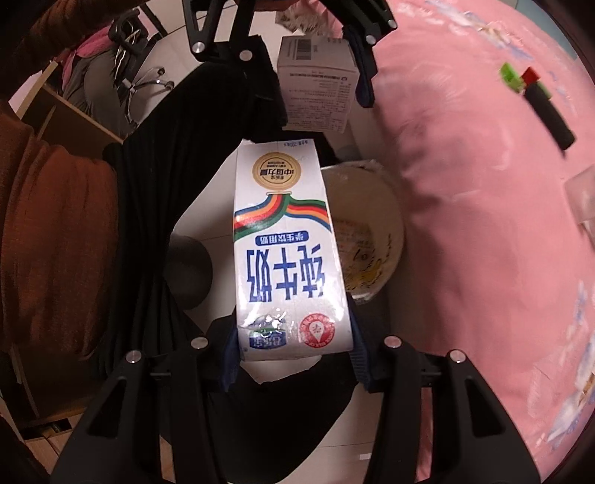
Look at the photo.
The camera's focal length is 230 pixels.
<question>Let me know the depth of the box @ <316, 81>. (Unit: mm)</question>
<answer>100</answer>
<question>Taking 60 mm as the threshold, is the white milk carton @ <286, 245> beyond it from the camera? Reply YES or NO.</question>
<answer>YES.</answer>
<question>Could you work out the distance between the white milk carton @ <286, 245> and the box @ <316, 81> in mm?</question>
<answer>89</answer>
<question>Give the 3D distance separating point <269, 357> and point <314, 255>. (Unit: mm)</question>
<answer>48</answer>
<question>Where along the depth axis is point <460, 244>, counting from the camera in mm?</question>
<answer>123</answer>
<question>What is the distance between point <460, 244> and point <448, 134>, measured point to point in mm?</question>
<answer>80</answer>
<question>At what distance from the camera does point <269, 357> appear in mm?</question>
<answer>82</answer>
